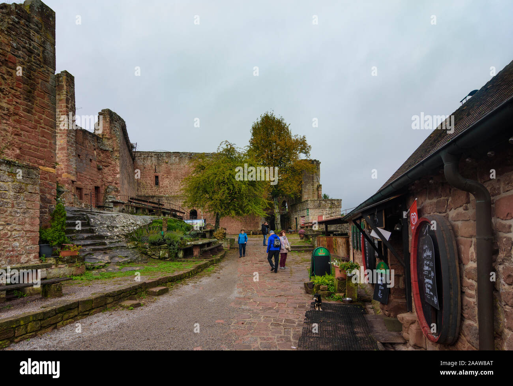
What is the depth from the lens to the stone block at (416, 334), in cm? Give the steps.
Edge pixels: (417, 320), (419, 347)
Physical size parallel to the image plane ≈ 33.2 cm
Size in the image = √((419 - 417)² + (347 - 320)²) = 27 px
Focal length ≈ 280 px
Depth = focal length × physical size / size in the image = 280 × 33.2 / 27 = 344.3 cm
